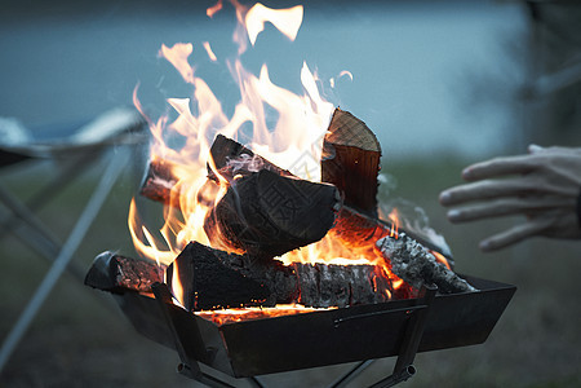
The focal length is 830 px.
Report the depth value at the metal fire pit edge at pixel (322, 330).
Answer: around 0.912 meters
